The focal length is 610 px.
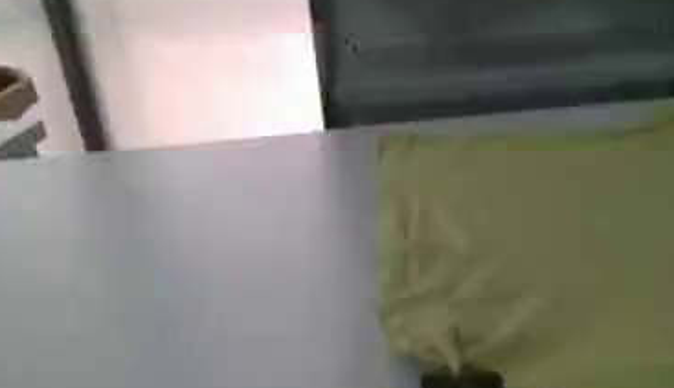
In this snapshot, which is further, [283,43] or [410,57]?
[283,43]

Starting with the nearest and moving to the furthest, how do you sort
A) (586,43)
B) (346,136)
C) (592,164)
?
(592,164) < (346,136) < (586,43)

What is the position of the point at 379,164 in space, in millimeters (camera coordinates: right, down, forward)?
(38, -25, 524)

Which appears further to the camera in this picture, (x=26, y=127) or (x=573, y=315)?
(x=26, y=127)

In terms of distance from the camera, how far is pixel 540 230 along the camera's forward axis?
0.370m

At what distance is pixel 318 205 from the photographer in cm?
45.8

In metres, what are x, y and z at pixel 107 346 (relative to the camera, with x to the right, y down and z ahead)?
(-0.112, 0.076, 0.312)

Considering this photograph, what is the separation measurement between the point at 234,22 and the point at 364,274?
1482 millimetres

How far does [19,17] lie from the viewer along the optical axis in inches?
69.41

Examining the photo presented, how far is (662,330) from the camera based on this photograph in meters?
0.257

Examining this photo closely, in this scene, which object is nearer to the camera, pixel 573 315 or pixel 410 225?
pixel 573 315

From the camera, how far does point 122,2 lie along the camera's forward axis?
172.5 cm

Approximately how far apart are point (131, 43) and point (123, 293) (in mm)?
1534

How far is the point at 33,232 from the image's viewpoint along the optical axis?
47.0cm

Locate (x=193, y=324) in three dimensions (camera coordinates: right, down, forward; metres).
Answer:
(-0.072, 0.068, 0.322)

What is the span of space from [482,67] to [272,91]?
0.703 metres

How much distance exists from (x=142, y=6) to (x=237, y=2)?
0.832ft

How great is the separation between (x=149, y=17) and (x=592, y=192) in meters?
1.549

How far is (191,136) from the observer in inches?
72.33

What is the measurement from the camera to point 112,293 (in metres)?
0.365

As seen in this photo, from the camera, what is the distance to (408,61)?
1.355 metres

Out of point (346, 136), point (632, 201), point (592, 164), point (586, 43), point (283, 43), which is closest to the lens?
point (632, 201)

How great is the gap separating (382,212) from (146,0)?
1.491m
